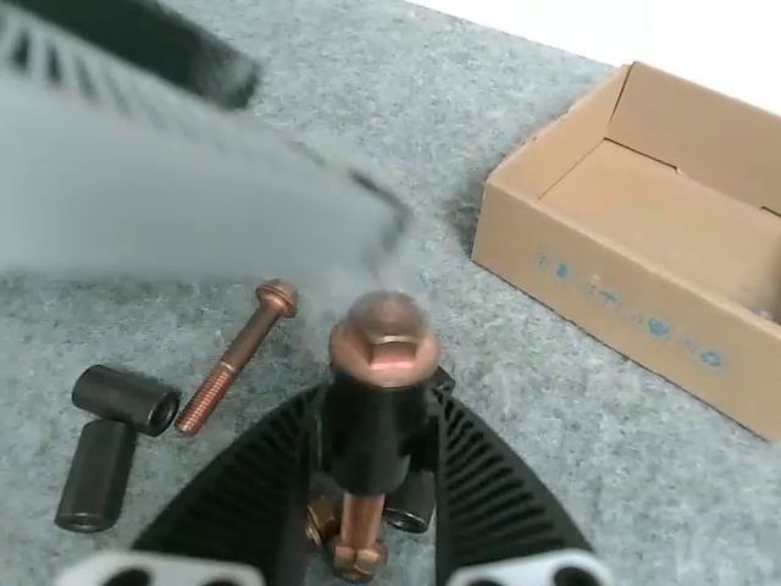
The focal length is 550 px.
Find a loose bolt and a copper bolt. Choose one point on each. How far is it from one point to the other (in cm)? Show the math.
Loose bolt: at (237, 355), depth ≈ 22.6 cm
Copper bolt: at (381, 340), depth ≈ 9.8 cm
Gap across the image ≈ 6.7 cm
Depth gap = 22.6 - 9.8 = 12.8 cm
Distance = sqrt(gap across the image^2 + depth gap^2) = sqrt(6.7^2 + 12.8^2) = 14.4 cm
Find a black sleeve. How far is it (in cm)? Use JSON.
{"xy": [376, 427], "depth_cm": 10.4}
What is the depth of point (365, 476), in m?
0.113
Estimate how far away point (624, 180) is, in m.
0.328
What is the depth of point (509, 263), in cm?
26.3
